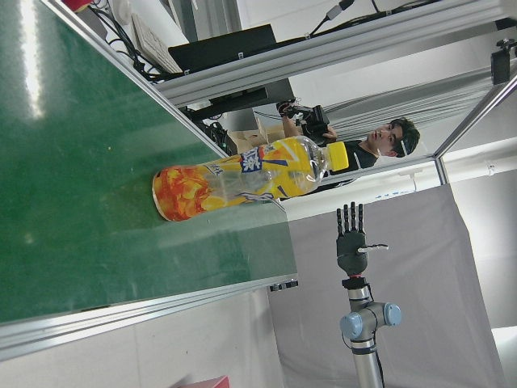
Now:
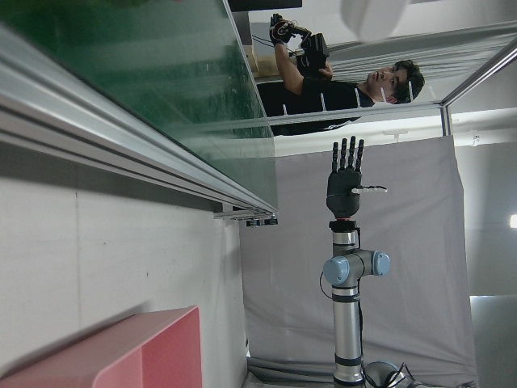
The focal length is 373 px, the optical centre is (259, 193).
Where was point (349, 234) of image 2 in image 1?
[362, 290]
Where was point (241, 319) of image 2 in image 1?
[278, 376]
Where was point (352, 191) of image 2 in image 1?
[358, 250]
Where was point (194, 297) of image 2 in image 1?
[228, 364]
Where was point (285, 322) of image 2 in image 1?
[320, 375]
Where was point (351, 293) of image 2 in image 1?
[368, 345]
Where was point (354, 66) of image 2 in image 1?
[356, 121]
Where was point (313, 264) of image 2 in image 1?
[338, 317]
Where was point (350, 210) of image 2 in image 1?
[359, 267]
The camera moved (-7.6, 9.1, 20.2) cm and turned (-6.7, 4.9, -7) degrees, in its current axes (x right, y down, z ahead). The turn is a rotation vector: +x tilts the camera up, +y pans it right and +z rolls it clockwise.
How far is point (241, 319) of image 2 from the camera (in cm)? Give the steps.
Match in image 1: (278, 376)
Lens distortion: small
Corrected for the turn = (278, 376) rotated by (6.7, -4.9, 7) degrees = (227, 324)
Shift in x = 227 - 241 = -14 px
Pixels from centre = 227 - 259 = -32 px
Depth = (focal length × move right - pixels from centre × move ahead) / shift = (373 × (-7.6) - (-32) × 20.2) / (-14) = (-2834.8 - (-646.4)) / (-14) = -2188.4 / (-14) = 156.3 cm
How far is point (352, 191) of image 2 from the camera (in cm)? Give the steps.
Match in image 1: (358, 250)
Lens distortion: small
Corrected for the turn = (358, 250) rotated by (6.7, -4.9, 7) degrees = (319, 215)
Shift in x = 319 - 352 = -33 px
Pixels from centre = 319 - 259 = 60 px
Depth = (focal length × move right - pixels from centre × move ahead) / shift = (373 × (-7.6) - 60 × 20.2) / (-33) = (-2834.8 - 1212) / (-33) = -4046.8 / (-33) = 122.6 cm
